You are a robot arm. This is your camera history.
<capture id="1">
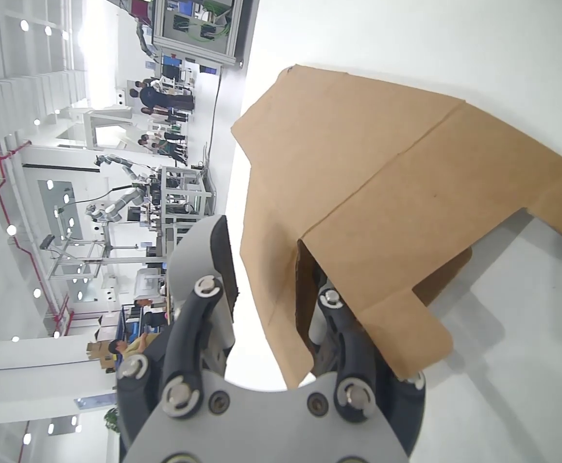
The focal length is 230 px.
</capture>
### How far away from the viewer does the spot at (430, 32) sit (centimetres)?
about 11.0 centimeters

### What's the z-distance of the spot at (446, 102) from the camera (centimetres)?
about 9.9 centimeters

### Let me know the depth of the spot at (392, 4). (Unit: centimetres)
about 12.9 centimeters

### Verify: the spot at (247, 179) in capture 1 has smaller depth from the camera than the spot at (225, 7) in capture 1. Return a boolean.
true

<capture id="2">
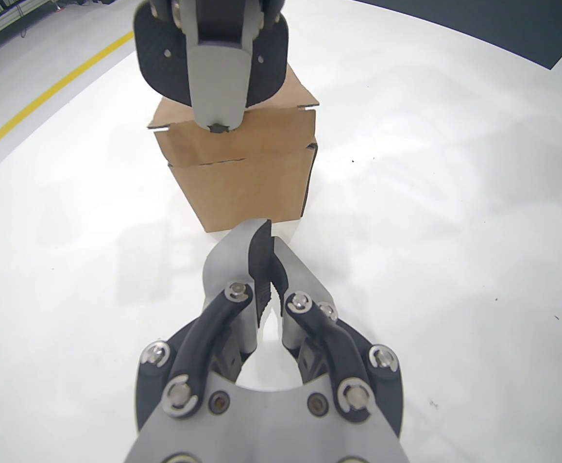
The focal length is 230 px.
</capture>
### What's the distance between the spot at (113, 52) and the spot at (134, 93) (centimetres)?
about 186.6 centimeters

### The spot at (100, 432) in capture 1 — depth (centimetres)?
about 471.6 centimeters

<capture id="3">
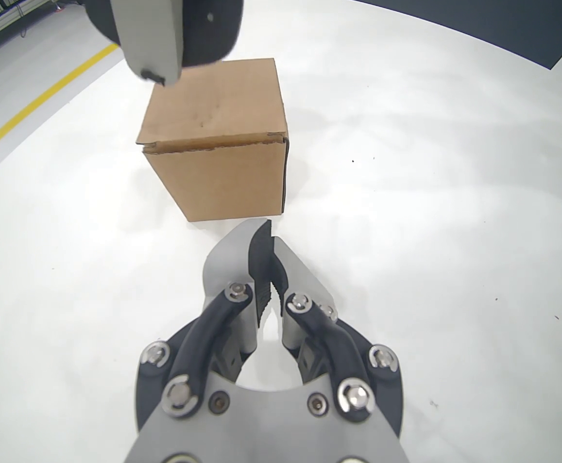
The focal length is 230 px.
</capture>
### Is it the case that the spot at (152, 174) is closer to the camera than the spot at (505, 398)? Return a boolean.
false

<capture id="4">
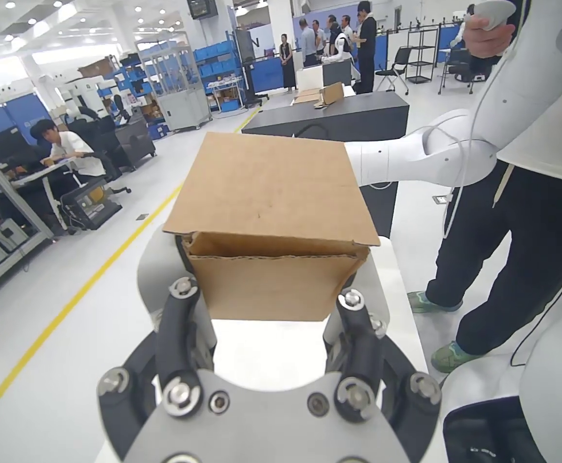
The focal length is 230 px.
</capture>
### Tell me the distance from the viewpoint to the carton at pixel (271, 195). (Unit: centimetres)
about 10.4 centimeters

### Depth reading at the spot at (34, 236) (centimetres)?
about 227.3 centimeters

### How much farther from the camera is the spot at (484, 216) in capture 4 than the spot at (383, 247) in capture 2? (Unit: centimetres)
50.8 centimeters

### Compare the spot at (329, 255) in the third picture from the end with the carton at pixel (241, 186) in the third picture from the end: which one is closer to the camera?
the carton at pixel (241, 186) in the third picture from the end

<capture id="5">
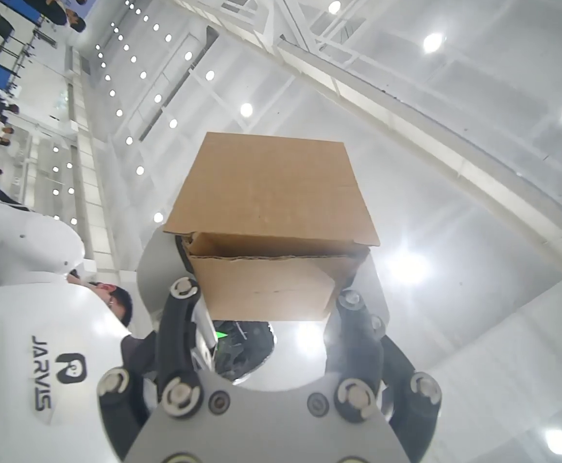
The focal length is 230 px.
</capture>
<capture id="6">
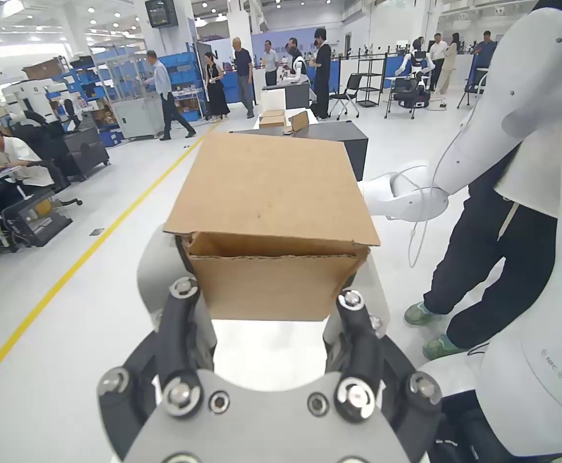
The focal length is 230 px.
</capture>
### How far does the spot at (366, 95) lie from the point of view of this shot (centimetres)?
about 632.0 centimeters

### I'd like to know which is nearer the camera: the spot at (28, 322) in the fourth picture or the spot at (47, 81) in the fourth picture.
the spot at (28, 322) in the fourth picture

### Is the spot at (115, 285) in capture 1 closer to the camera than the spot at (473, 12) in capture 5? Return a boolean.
false

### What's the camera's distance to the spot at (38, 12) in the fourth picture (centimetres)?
about 468.7 centimeters

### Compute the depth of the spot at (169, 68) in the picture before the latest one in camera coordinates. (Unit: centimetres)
about 584.9 centimeters

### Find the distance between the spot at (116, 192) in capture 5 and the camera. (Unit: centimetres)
about 575.8 centimeters

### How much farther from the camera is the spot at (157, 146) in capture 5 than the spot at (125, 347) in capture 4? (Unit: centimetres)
449.0 centimeters

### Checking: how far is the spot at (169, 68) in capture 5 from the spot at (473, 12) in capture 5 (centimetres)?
about 634.2 centimeters

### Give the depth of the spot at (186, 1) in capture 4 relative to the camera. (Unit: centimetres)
about 571.2 centimeters

